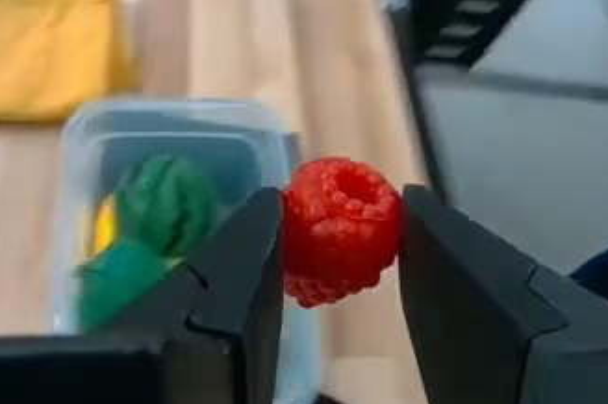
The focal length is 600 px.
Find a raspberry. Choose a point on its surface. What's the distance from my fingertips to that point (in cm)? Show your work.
Where the fingertips would meet: at (351, 219), depth ≈ 11.0 cm
Raspberry: at (342, 230), depth ≈ 9.6 cm
Ahead = object depth − fingertip depth = 9.6 − 11.0 = -1.4 cm
Right of the fingertips ≈ -0.3 cm
Down from the fingertips ≈ 0.0 cm
Straight-line distance = √(ahead² + right² + down²) = √((-1.4)² + (-0.3)² + 0.0²) = 1.4 cm
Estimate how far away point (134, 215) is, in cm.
33.5
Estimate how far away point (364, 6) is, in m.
0.583
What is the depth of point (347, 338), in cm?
38.9
